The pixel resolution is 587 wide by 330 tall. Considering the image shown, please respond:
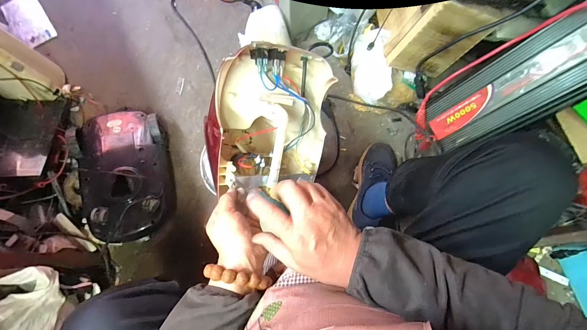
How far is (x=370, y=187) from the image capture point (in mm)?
741

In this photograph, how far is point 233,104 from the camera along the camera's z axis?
0.515 metres

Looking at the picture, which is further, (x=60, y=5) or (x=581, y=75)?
(x=60, y=5)

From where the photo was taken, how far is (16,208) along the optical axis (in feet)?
2.460

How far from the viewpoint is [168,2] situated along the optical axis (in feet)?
3.431

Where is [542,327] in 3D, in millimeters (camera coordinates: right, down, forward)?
(237, 155, 251)

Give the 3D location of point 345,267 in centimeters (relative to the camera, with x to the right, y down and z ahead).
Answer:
(6.1, 12.0, 31.6)

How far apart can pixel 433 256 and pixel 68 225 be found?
902 mm

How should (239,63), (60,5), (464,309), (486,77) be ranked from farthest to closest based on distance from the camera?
(60,5), (486,77), (239,63), (464,309)

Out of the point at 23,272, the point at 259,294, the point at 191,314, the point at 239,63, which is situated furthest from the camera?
the point at 23,272

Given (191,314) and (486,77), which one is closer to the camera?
(191,314)

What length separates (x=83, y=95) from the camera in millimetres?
934

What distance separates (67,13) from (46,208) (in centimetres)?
76.8

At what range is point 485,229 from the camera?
0.384 m

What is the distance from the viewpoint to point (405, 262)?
11.60 inches

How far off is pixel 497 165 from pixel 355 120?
1.845 ft

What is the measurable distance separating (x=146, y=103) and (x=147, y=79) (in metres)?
0.097

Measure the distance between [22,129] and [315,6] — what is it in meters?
0.972

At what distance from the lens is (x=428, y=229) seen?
0.441 meters

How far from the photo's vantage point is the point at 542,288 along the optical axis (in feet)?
1.984

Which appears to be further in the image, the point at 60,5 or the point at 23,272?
the point at 60,5

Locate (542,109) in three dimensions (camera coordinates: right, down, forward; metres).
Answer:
(0.569, -0.127, 0.612)

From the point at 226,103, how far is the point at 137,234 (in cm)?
47.2
